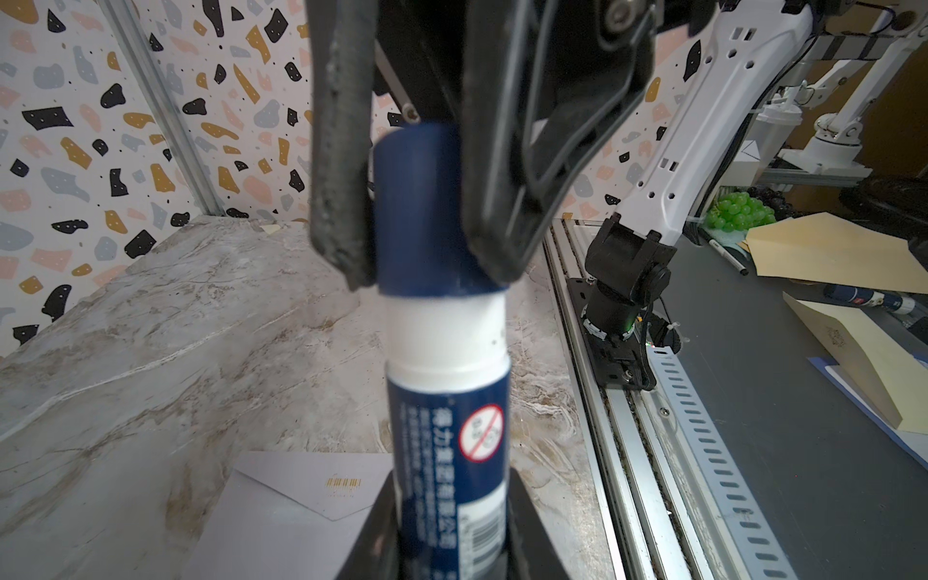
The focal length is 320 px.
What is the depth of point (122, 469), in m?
0.312
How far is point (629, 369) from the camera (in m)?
0.400
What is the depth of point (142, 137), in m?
0.574
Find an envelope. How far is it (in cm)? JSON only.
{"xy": [291, 510], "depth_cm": 29.2}
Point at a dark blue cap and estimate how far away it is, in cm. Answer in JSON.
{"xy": [427, 262], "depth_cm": 5.1}
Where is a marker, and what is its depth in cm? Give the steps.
Position in the image: (723, 250)
Edges: (710, 238), (747, 273)
Size in the image = sqrt((747 - 710)^2 + (273 - 238)^2) = 51 px
Physical size ≈ 9.5 cm
Depth = focal length * physical size / size in the image = 320 * 9.5 / 51 = 59.6 cm
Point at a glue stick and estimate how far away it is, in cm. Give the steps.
Position in the image: (442, 300)
Edges: (386, 356), (505, 347)
Size in the image = sqrt((505 - 386)^2 + (356 - 347)^2) = 119 px
Physical size ≈ 2.1 cm
Depth = focal length * physical size / size in the image = 320 * 2.1 / 119 = 5.6 cm
